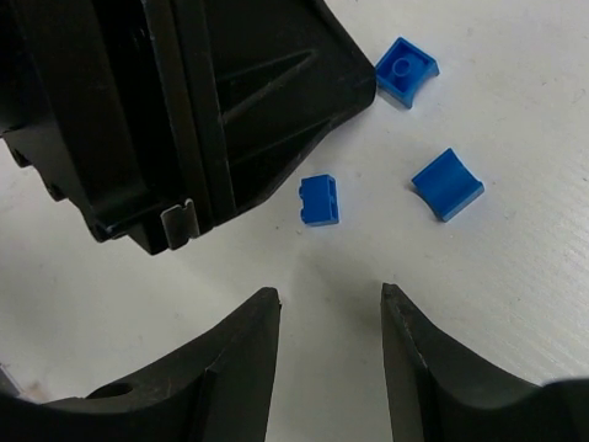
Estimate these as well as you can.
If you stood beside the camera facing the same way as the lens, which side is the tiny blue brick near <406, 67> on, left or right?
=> Right
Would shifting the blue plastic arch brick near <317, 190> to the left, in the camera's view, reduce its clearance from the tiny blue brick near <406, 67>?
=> No
